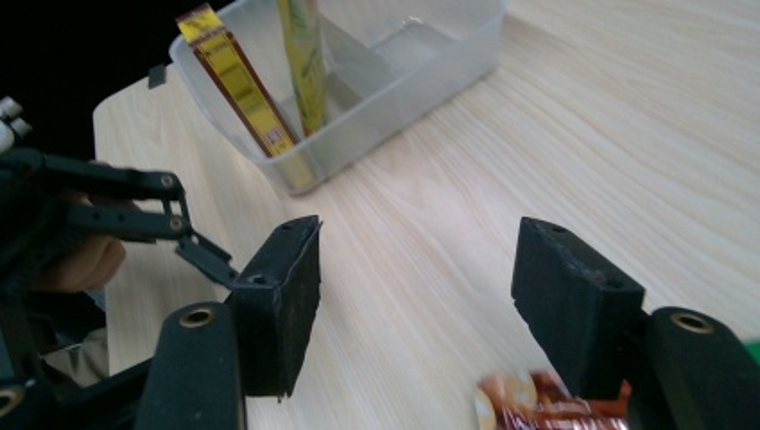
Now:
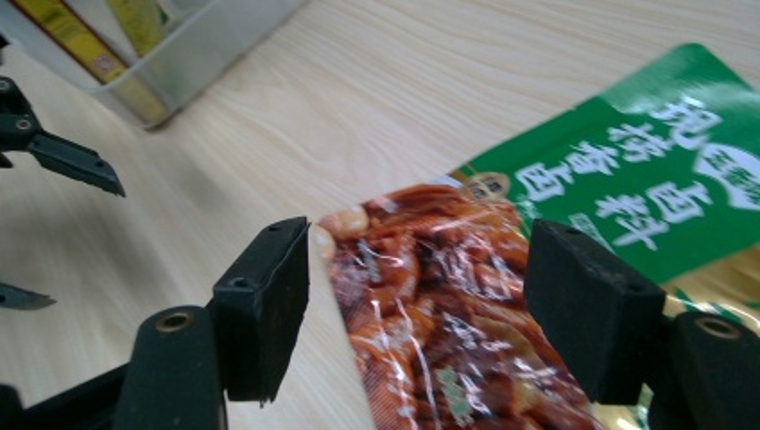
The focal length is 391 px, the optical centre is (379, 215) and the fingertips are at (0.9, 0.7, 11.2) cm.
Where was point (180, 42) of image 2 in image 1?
[350, 121]
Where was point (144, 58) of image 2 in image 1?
[312, 135]
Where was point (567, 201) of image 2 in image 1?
out of view
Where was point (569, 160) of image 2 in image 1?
out of view
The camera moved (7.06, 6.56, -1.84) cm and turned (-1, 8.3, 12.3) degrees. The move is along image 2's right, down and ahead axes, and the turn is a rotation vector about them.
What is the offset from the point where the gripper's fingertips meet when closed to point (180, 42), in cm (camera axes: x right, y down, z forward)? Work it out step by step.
Match in image 1: (350, 121)
Lens distortion: small
With the camera's turn undone = (350, 121) rotated by (1, -8.3, -12.3) degrees = (271, 126)
Disparity in x = 271 - 180 = 91 px
Pixels from centre = 271 - 379 = -108 px
Depth = (focal length · move right - pixels from centre · move ahead) / disparity = (391 · 7.06 - (-108) · (-1.84)) / 91 = (2760.46 - 198.72) / 91 = 2561.74 / 91 = 28.2 cm
Right of the camera ≈ -14.6 cm
Down from the camera ≈ -12.6 cm
From the fingertips = (right, down, depth) - fingertips = (-14.6, -12.6, 28.2) - (0.9, 0.7, 11.2) = (-15.5, -13.3, 17.0) cm
Between the fingers? no
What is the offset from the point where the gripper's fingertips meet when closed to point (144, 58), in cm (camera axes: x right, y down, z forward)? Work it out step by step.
Match in image 1: (312, 135)
Lens distortion: small
With the camera's turn undone = (312, 135) rotated by (1, -8.3, -12.3) degrees = (235, 148)
Disparity in x = 235 - 144 = 91 px
Pixels from centre = 235 - 379 = -144 px
Depth = (focal length · move right - pixels from centre · move ahead) / disparity = (391 · 7.06 - (-144) · (-1.84)) / 91 = (2760.46 - 264.96) / 91 = 2495.5 / 91 = 27.4 cm
Right of the camera ≈ -16.6 cm
Down from the camera ≈ -11.2 cm
From the fingertips = (right, down, depth) - fingertips = (-16.6, -11.2, 27.4) - (0.9, 0.7, 11.2) = (-17.5, -11.9, 16.2) cm
Between the fingers? no
